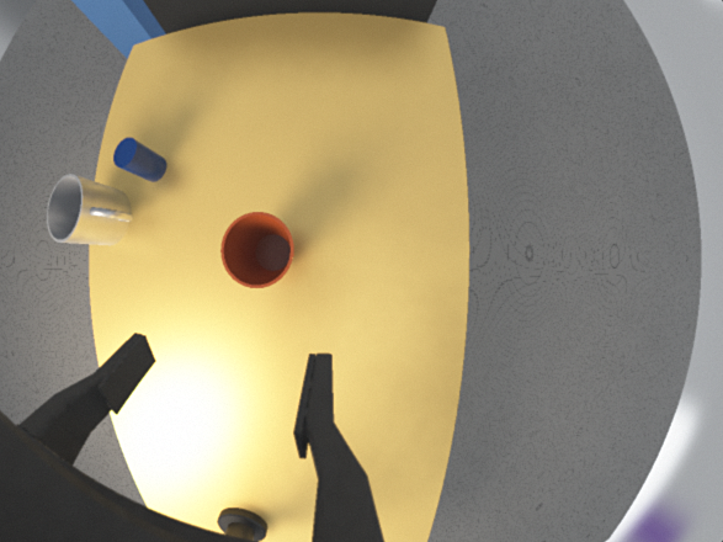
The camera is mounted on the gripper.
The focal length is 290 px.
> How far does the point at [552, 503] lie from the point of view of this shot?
Maybe 146.9 cm.
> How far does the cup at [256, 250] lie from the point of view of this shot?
Maybe 32.3 cm.
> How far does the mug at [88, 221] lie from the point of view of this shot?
Maybe 21.9 cm.
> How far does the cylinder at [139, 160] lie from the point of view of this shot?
Maybe 24.6 cm.
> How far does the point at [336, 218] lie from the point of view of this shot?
Maybe 33.7 cm.
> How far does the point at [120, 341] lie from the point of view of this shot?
Maybe 30.5 cm.
